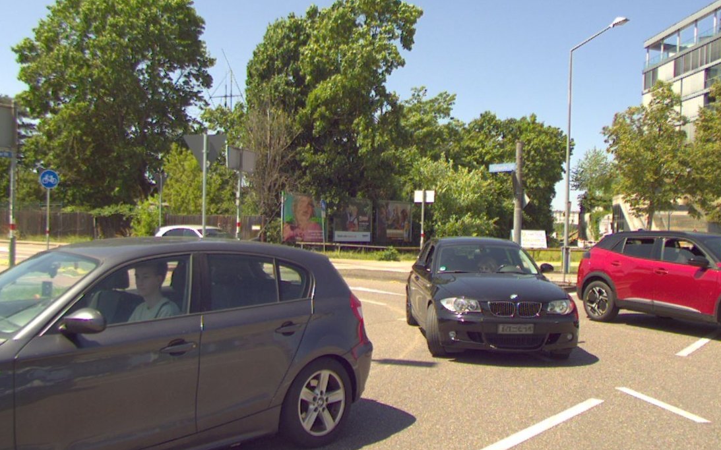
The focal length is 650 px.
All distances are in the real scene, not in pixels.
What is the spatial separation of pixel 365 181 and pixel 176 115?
22.7 meters

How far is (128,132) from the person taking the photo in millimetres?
49784

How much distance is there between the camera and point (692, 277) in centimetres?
996

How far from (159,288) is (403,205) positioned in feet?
134

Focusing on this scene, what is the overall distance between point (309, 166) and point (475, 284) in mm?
30550

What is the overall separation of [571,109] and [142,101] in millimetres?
37127

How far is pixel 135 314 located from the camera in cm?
422

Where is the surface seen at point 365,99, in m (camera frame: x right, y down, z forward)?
(0.26, -7.44, 40.41)

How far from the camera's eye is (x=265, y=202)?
122 ft

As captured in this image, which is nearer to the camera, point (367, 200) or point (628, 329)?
point (628, 329)

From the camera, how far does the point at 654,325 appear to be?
10.8m

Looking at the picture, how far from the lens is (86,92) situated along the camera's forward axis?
154 feet

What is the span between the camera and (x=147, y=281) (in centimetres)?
404

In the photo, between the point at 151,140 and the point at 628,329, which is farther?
the point at 151,140

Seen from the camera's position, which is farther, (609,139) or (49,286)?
(609,139)

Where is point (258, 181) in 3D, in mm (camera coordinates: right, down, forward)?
(-5769, -2345, 36417)

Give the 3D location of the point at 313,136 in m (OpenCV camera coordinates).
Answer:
(-2.91, -5.27, 40.10)

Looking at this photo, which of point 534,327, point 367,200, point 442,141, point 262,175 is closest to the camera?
point 534,327

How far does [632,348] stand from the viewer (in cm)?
860

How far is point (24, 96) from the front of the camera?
48686mm

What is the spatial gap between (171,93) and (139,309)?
51821 millimetres

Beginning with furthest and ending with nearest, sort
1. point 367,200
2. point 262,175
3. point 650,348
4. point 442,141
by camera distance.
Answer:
point 442,141 > point 367,200 > point 262,175 > point 650,348

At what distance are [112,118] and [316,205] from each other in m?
20.8
